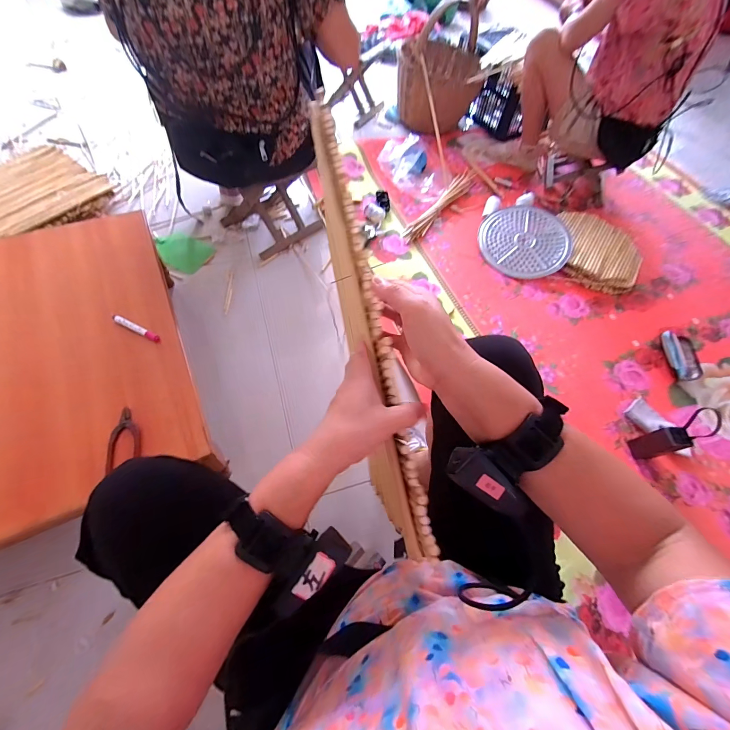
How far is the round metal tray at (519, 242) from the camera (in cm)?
125.4
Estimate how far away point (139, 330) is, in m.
0.695
